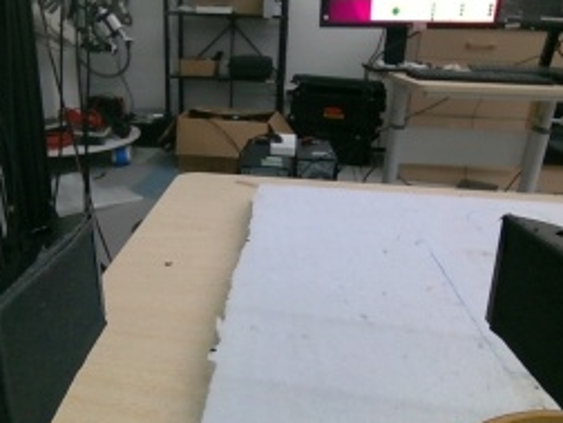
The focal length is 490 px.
the spot at 501,368 z-depth	0.24 m.
depth at the bare wood strip @ 157,339	0.27 m.
the spot at 414,292 vs the spot at 260,101 nearer	The spot at 414,292.
the spot at 282,57 distance to camera	3.19 m.
lens-to-spot at 351,276 distance	0.32 m.
depth of the spot at 208,59	3.14 m.
